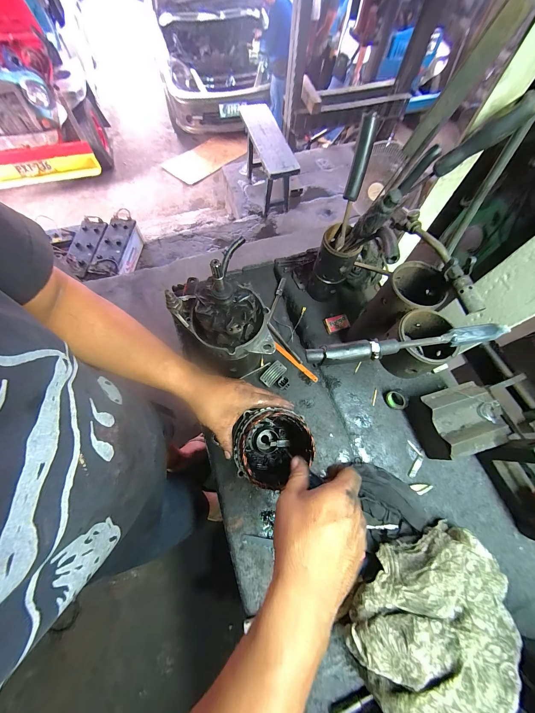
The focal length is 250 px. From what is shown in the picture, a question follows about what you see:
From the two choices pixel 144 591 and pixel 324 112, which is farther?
pixel 324 112

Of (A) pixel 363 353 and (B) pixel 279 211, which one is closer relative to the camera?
(A) pixel 363 353

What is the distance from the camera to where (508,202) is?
137.9cm

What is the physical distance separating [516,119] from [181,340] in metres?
0.667

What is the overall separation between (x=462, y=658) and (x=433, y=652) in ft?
0.116

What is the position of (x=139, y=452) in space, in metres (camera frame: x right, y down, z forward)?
(-0.190, 0.143, 0.377)

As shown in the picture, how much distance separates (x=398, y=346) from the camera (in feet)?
1.162

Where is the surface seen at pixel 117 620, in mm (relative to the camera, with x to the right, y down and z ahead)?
(-646, 1134, 1089)

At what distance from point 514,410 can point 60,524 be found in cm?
96.8

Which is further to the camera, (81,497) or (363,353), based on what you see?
(363,353)

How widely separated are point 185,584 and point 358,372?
1.203m

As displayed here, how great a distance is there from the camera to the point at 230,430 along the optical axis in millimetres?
417

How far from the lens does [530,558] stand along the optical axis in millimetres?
463

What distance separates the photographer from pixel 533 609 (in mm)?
442

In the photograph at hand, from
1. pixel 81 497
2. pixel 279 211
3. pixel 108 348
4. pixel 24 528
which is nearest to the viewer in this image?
pixel 24 528

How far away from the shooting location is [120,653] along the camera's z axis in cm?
106.3

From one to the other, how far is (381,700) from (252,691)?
0.315m

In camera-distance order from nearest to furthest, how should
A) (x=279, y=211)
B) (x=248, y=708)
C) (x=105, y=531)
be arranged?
(x=248, y=708), (x=105, y=531), (x=279, y=211)

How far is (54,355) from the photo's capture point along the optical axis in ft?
0.857

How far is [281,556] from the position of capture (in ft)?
0.739

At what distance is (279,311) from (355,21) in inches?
91.00

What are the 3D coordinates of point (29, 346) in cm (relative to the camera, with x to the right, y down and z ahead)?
(-21.6, -0.9, 23.0)

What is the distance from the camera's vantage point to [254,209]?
7.588 ft
